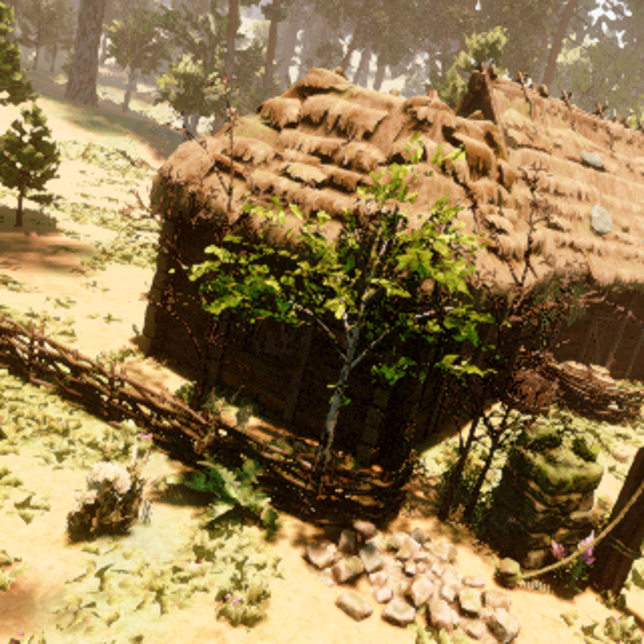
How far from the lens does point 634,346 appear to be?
1966 centimetres

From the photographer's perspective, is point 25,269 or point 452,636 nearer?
point 452,636

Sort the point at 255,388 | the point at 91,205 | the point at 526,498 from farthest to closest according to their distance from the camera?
the point at 91,205, the point at 255,388, the point at 526,498

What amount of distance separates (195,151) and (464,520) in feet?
28.0

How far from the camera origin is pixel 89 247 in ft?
70.1

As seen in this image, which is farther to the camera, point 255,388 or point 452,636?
point 255,388

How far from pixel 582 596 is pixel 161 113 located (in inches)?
2386

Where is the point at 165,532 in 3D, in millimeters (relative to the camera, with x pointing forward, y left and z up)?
(8918, 2009, -2810)

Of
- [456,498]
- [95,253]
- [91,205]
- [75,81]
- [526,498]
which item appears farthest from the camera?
[75,81]

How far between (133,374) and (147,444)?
3454 millimetres

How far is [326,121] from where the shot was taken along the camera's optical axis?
12.6 m

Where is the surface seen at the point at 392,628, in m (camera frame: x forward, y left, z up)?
(7.88, -0.90, -3.81)

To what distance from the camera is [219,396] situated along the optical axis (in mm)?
13442

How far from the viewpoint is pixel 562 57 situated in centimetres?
7465

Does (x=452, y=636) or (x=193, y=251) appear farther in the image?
(x=193, y=251)

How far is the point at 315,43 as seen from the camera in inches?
3169

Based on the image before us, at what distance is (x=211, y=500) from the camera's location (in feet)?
32.0

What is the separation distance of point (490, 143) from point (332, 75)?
148 inches

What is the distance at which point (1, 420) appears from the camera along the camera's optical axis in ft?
33.4

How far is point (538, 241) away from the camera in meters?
13.8

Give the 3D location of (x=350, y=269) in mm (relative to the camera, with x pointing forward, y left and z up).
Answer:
(10791, -528, 865)

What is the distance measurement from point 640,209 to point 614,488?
35.0 feet

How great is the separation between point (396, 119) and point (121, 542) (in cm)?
847
